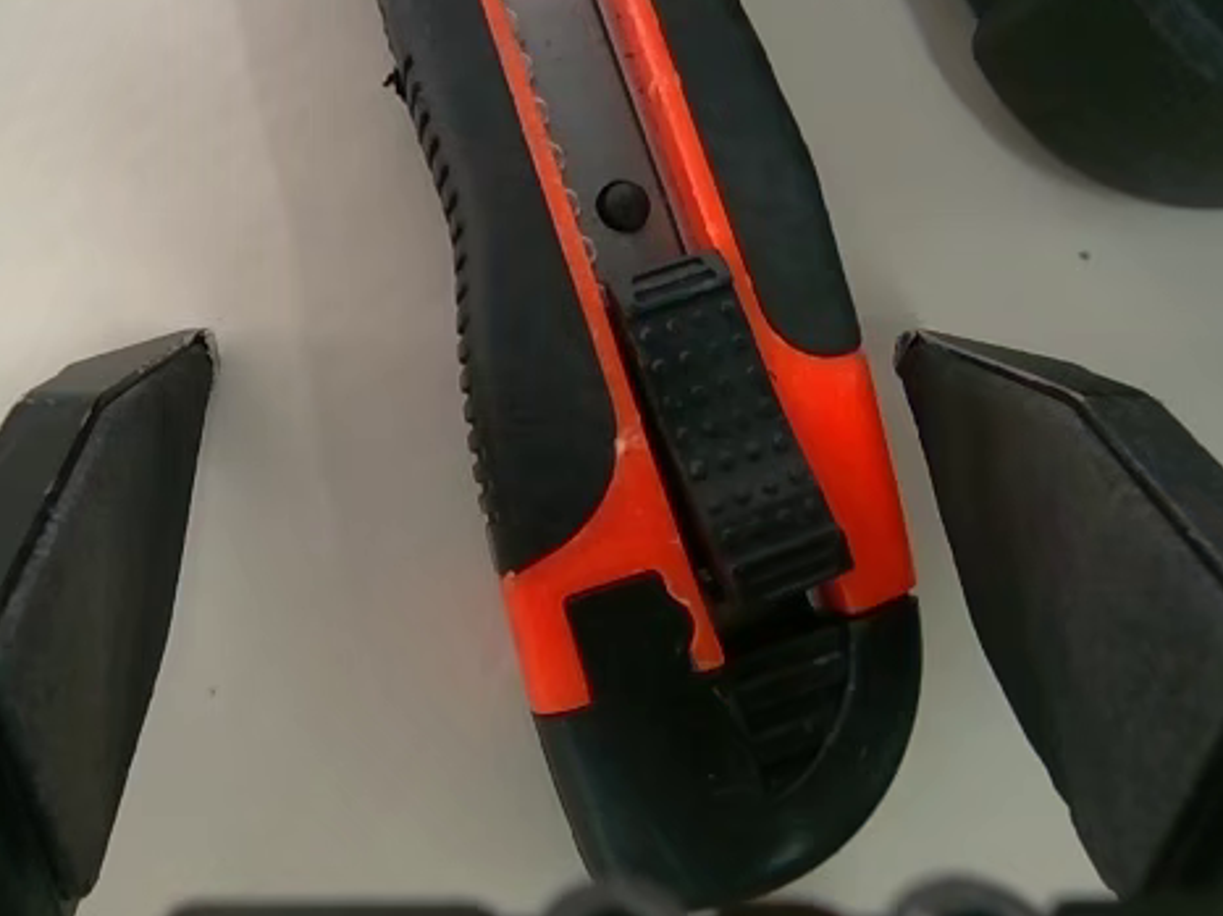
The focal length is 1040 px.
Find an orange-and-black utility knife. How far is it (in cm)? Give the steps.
Position in the image: (683, 468)
Edges: (458, 307), (826, 224)
Apparent size = √((826 − 458)² + (307 − 224)²) = 377 px
Real size ≈ 3.3 cm
Distance from the camera = focal length × real size / apparent size = 1040 × 3.3 / 377 = 9.1 cm
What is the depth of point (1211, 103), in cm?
8.4
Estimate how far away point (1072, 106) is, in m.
0.09
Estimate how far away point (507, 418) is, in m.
0.09
